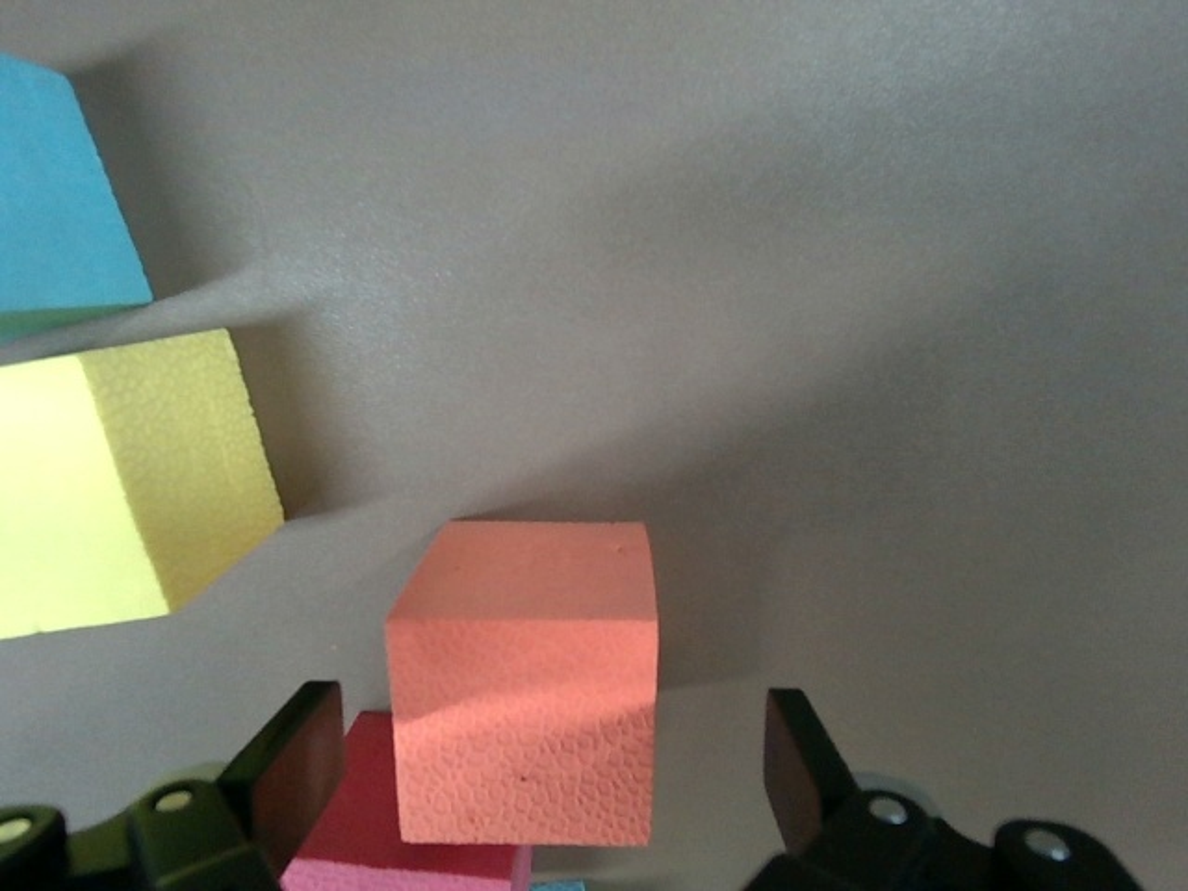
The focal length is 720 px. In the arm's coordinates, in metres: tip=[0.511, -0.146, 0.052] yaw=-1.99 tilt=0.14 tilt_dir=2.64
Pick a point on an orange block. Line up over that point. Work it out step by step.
Orange block: pixel (526, 684)
Spot straight below the gripper: (554, 725)
Offset right in the picture ~ -0.005 m
Offset up in the picture ~ 0.012 m
Picture right, in the arm's axes = (cos(yaw), sin(yaw)) = (cos(-1.99), sin(-1.99)) = (-0.407, -0.913)
Picture up, in the arm's axes = (-sin(yaw), cos(yaw)) = (0.913, -0.407)
Move = offset right * picture right + offset up * picture up = -0.005 * (-0.407, -0.913) + 0.012 * (0.913, -0.407) = (0.013, 0.000) m
New position = tip + move = (0.511, -0.146) + (0.013, 0.000) = (0.524, -0.146) m
Distance to move = sqrt(0.013**2 + 0.000**2) = 0.013 m
Already lined up (within 0.02 m)? 0.013 < 0.02, so yes
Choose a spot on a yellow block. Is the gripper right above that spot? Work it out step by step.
Yellow block: pixel (121, 483)
Spot straight below the gripper: (554, 725)
Offset right in the picture ~ -0.089 m
Offset up in the picture ~ 0.060 m
Picture right, in the arm's axes = (cos(yaw), sin(yaw)) = (cos(-1.99), sin(-1.99)) = (-0.407, -0.913)
Picture up, in the arm's axes = (-sin(yaw), cos(yaw)) = (0.913, -0.407)
Move = offset right * picture right + offset up * picture up = -0.089 * (-0.407, -0.913) + 0.060 * (0.913, -0.407) = (0.091, 0.057) m
New position = tip + move = (0.511, -0.146) + (0.091, 0.057) = (0.602, -0.089) m
Distance to move = sqrt(0.091**2 + 0.057**2) = 0.107 m
Lined up (within 0.02 m)? 0.107 >= 0.02, so no
